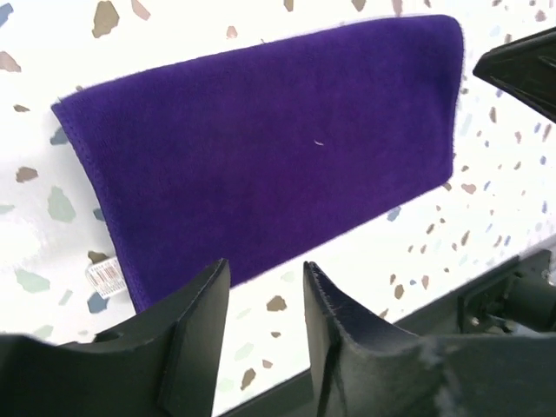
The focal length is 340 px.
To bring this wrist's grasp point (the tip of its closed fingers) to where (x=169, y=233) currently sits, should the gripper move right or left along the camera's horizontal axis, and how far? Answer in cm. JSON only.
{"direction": "left", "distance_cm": 6.5}

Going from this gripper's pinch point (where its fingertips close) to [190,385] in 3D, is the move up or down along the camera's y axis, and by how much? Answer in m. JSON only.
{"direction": "down", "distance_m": 0.019}

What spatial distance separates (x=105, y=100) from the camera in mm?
186

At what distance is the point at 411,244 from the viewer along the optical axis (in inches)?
13.72

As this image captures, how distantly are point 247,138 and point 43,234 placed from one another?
134 millimetres

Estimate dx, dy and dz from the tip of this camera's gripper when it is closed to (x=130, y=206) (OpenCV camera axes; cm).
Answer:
(-8.5, -2.7, 5.6)

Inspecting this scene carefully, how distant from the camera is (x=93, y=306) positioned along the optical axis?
0.212 meters

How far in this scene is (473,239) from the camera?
0.403m

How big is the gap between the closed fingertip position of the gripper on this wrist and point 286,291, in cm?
14.2

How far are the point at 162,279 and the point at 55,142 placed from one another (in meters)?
0.101

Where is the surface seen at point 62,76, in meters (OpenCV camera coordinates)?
(-0.117, -0.071, 0.177)

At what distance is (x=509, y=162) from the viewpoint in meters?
0.403

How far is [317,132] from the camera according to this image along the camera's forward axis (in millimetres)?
253

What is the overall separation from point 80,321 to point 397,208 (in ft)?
0.896

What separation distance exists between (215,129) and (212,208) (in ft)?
0.171

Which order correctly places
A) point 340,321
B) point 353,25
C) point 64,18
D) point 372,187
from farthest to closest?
1. point 372,187
2. point 353,25
3. point 64,18
4. point 340,321

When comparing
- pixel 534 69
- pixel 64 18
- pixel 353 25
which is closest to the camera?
pixel 64 18

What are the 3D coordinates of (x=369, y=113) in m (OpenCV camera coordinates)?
(0.069, -0.079, 0.273)

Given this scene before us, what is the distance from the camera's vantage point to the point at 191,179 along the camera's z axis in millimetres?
217

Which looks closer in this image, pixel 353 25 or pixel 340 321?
pixel 340 321

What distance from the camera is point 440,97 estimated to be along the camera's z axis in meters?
0.302

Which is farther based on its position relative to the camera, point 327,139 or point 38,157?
point 327,139

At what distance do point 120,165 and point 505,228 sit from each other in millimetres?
451

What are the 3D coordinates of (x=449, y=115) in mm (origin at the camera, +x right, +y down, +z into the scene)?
(155, -89, 314)

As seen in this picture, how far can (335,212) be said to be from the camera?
0.924 ft

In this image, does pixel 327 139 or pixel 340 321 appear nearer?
pixel 340 321

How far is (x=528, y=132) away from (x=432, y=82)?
0.205 m
